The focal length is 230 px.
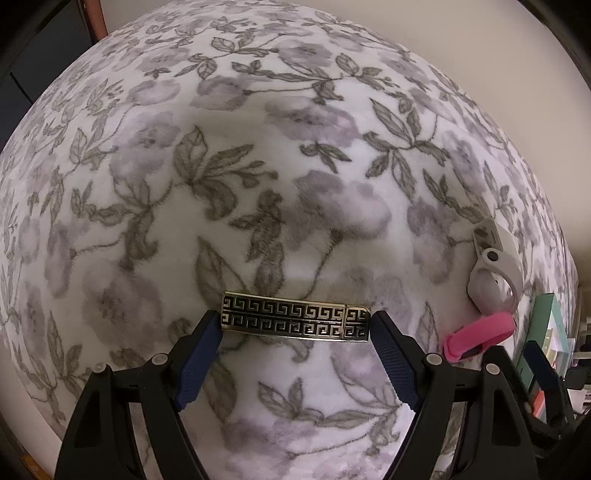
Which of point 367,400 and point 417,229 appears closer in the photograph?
point 367,400

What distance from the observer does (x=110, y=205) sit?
12.0 cm

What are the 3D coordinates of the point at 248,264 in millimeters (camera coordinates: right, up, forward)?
(-26, -6, 127)

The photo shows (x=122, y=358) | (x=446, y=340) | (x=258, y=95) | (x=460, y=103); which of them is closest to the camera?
(x=122, y=358)

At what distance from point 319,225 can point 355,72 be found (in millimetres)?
184

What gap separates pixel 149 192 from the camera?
12.6 cm

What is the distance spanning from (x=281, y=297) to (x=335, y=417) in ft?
0.286

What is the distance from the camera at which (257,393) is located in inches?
4.46

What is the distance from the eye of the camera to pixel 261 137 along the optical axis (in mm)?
144

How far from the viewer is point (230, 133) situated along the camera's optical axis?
0.466 ft

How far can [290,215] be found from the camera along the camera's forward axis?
136 mm

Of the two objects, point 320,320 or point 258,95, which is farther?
point 258,95

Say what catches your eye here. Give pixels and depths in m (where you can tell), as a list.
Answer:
- white wristband (493, 271)
- pink wristband (480, 338): 0.100 m
- floral blanket (259, 177): 0.137 m

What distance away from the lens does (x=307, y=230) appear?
135mm

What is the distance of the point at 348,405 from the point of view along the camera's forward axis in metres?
0.118

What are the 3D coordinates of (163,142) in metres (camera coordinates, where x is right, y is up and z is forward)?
(-0.098, 0.083, 0.134)

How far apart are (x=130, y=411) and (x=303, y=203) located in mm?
187

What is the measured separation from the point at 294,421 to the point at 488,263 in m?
0.167
